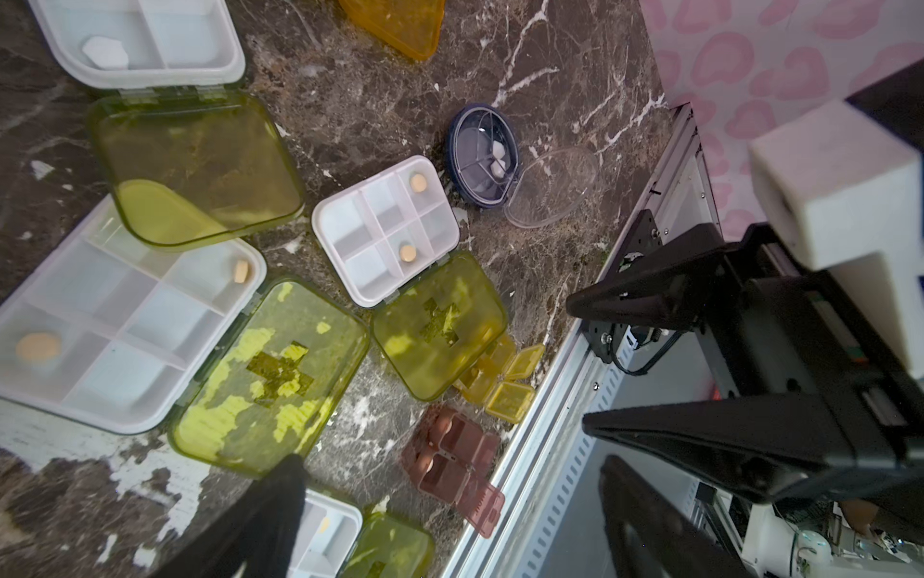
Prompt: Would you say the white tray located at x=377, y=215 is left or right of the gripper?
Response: Left

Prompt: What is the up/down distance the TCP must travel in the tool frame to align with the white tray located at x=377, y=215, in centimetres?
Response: Up: 3 cm

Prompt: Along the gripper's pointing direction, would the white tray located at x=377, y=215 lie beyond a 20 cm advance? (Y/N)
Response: N

